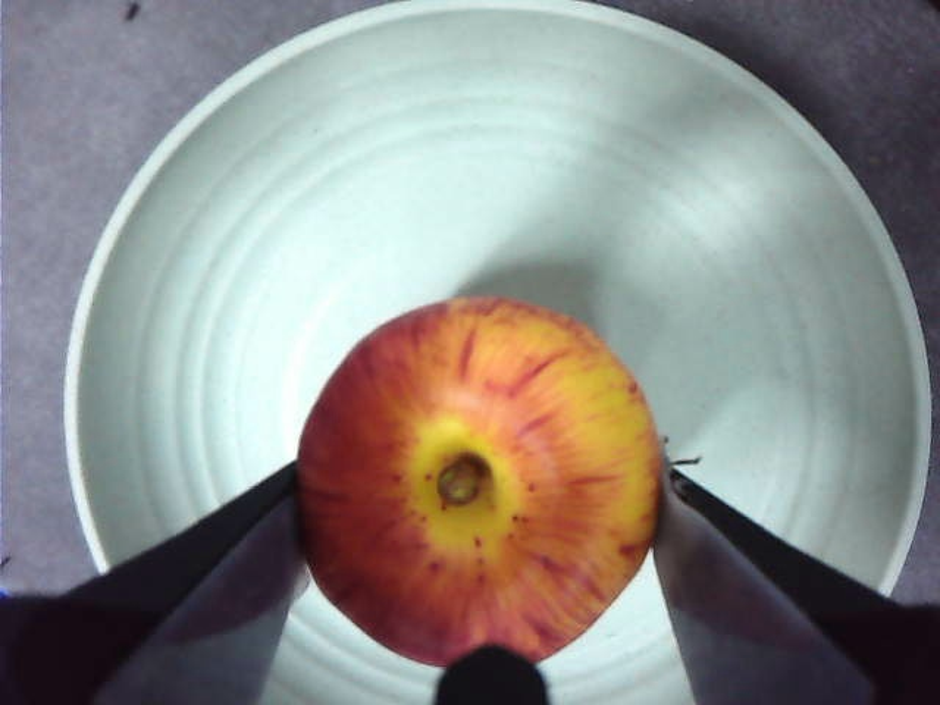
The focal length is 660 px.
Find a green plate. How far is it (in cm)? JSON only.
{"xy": [733, 221], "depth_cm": 16.3}
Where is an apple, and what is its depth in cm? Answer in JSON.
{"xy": [478, 472], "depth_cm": 11.2}
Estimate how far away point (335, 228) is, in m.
0.169
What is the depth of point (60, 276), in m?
0.178
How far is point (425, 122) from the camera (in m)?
0.165
